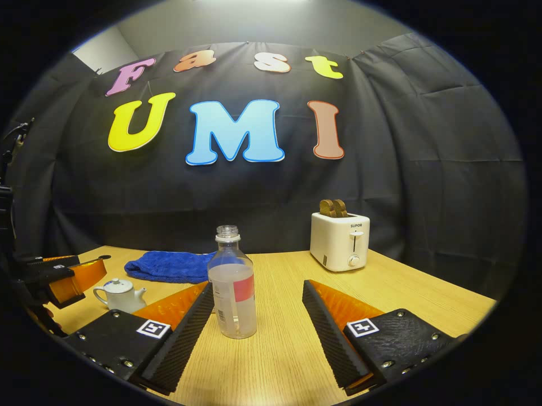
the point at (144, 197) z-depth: 56.3 centimeters
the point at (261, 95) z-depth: 62.1 centimeters
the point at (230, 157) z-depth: 59.5 centimeters
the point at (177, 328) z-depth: 6.2 centimeters
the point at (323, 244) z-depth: 47.1 centimeters
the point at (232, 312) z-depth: 18.3 centimeters
